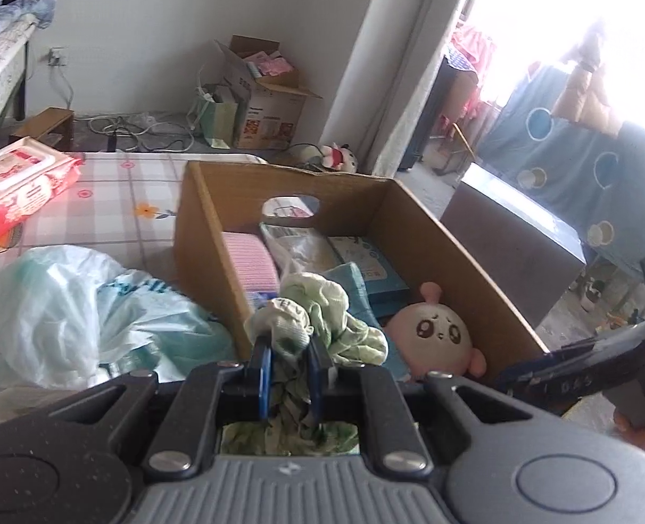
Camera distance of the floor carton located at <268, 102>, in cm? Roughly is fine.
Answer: ~172cm
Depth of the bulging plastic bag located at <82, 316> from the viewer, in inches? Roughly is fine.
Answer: ~8in
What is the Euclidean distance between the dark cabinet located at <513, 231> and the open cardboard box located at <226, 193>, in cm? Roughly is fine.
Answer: ~113cm
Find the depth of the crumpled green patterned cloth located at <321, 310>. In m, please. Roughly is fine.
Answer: ~0.14m
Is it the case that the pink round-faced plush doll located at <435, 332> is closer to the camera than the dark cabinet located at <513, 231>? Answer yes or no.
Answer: Yes
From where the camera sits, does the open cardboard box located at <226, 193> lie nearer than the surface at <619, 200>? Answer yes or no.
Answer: Yes
